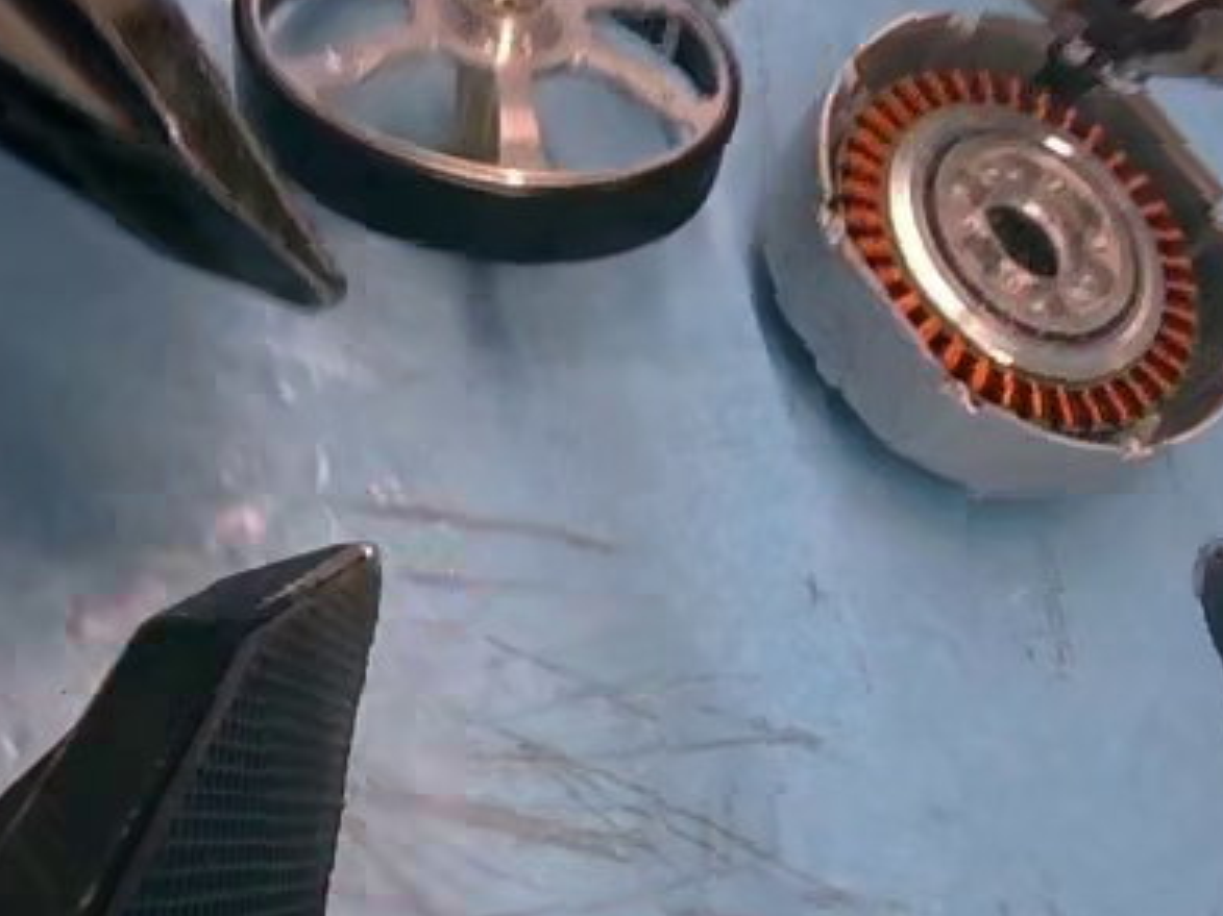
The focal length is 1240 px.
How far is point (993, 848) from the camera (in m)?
0.20
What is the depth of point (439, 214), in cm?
18.6
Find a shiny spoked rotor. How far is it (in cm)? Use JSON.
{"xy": [483, 82], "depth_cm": 20.0}
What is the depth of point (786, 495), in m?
0.22
